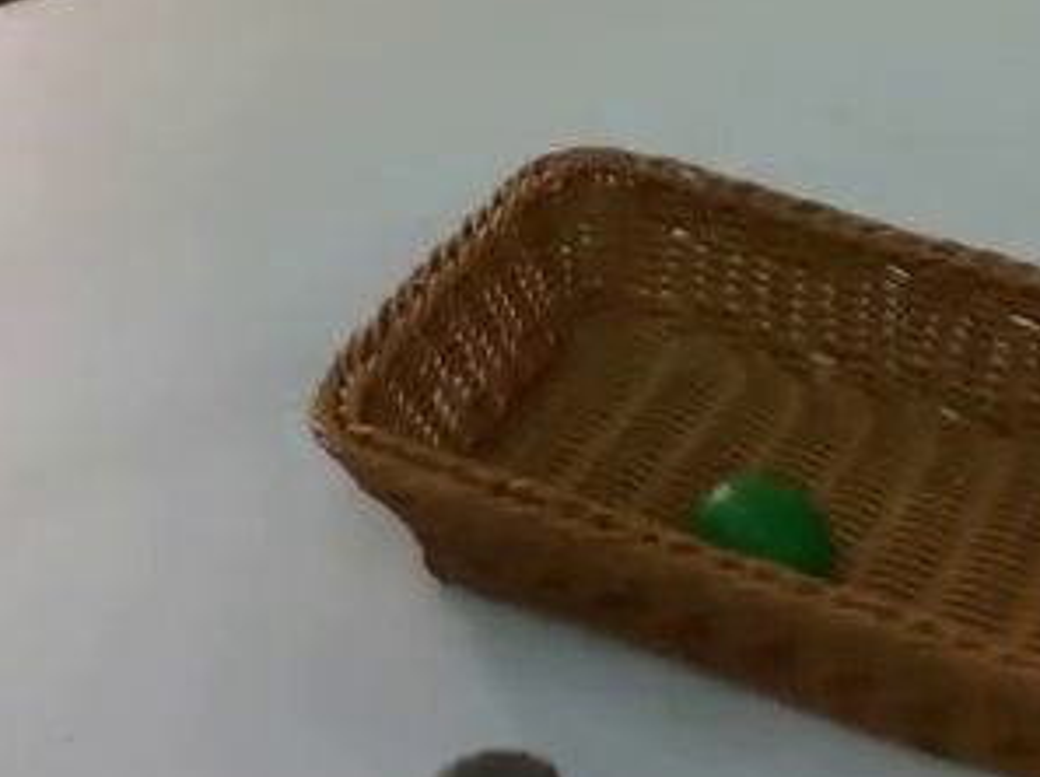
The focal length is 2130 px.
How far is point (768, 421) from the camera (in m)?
0.732
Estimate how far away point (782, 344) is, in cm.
74.7
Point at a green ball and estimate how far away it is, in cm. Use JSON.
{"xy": [768, 519], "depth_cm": 63.6}
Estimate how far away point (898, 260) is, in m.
0.718
